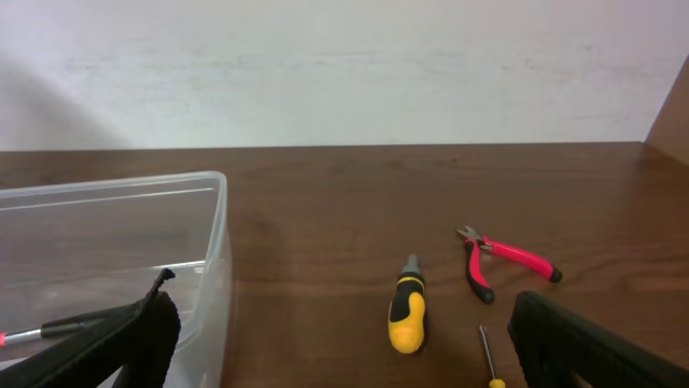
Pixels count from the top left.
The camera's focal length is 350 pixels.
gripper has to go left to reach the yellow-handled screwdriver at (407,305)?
No.
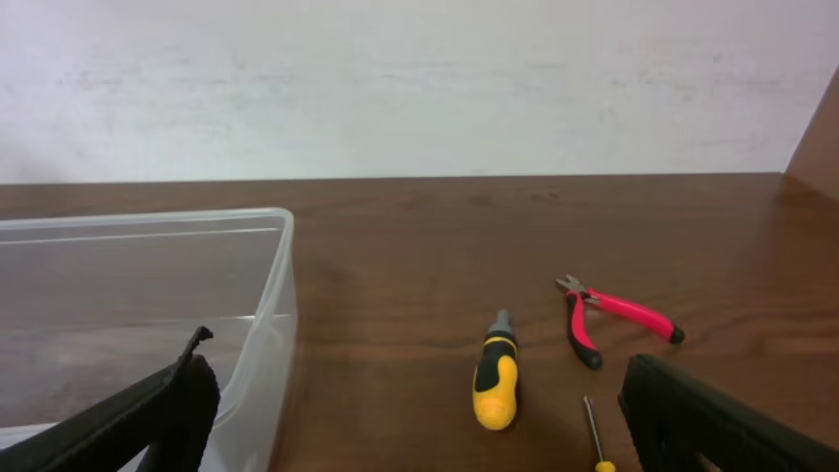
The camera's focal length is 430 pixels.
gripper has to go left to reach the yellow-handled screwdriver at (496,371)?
No.
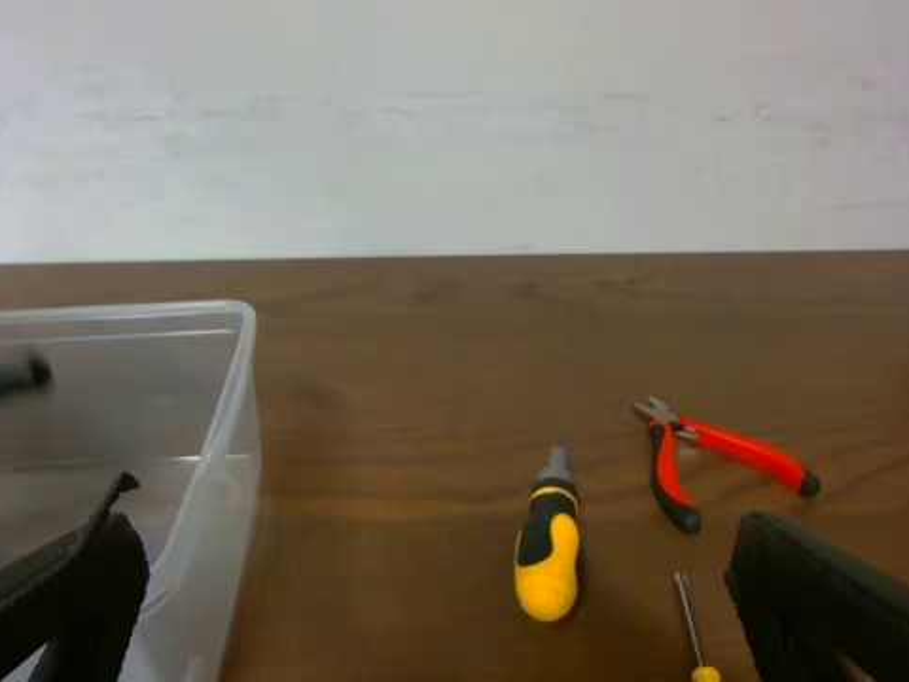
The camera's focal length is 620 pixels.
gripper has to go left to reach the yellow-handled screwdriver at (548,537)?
No.
